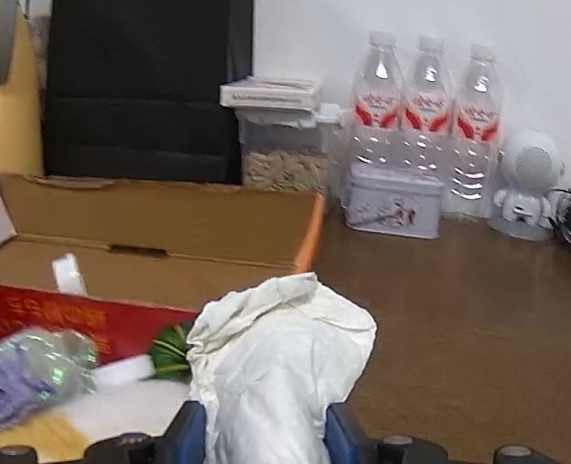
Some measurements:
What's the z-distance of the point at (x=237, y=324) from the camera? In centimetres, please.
Maybe 15.1 centimetres.
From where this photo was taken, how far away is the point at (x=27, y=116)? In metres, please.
About 0.561 metres from the camera.
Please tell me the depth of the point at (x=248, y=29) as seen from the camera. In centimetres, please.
Somewhere near 65.1 centimetres.
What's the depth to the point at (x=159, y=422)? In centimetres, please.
19.4 centimetres from the camera.
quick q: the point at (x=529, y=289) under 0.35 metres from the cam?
no
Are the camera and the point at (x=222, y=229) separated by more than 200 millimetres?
yes
